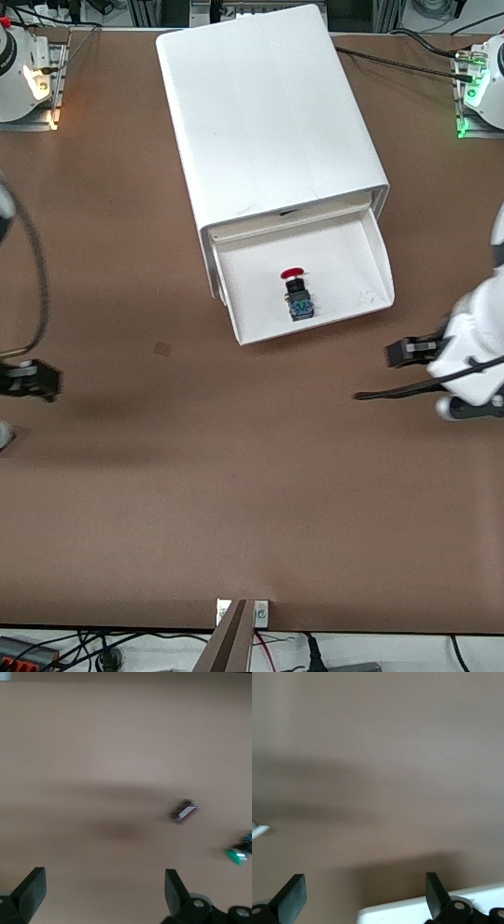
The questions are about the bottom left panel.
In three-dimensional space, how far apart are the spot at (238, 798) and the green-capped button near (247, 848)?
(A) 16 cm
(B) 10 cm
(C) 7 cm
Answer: (B)
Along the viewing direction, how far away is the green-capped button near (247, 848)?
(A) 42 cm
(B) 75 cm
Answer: (A)
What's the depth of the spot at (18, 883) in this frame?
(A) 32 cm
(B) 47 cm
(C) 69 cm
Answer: (B)
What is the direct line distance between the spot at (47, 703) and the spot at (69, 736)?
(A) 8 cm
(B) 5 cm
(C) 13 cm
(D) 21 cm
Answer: (A)
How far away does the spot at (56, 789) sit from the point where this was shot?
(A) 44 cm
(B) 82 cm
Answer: (A)
